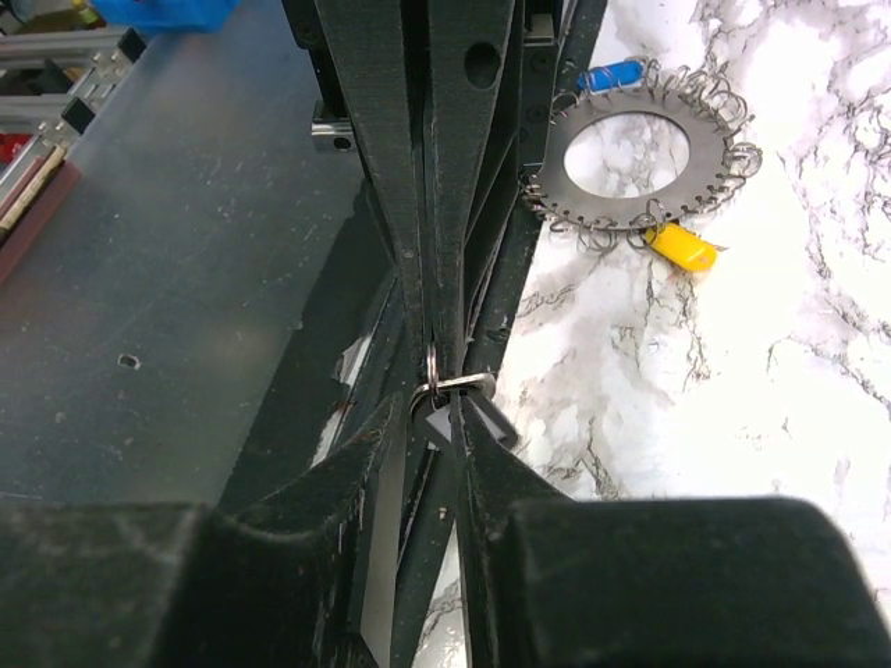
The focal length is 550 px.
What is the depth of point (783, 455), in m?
0.275
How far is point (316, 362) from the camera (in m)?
0.375
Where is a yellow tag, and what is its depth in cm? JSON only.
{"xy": [673, 242], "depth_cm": 33.6}
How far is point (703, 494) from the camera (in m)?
0.276
